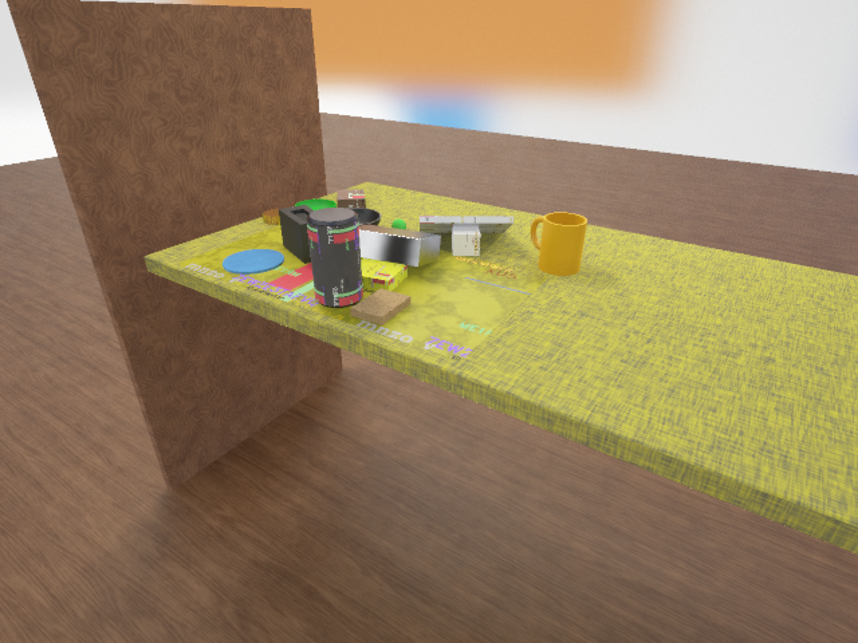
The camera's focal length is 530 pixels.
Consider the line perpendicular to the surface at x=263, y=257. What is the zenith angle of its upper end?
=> 0 degrees
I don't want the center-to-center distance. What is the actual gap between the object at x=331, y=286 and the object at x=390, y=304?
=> 1.2 cm
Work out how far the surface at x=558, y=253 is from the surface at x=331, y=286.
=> 34.4 cm
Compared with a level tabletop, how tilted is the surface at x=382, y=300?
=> 0 degrees
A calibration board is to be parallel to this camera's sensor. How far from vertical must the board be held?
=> 29 degrees
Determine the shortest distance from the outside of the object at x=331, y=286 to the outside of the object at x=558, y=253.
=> 28.6 cm
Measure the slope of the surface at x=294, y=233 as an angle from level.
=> 90 degrees
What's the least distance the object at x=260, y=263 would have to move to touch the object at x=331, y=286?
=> 12.1 cm
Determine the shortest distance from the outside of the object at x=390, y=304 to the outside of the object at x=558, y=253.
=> 23.4 cm
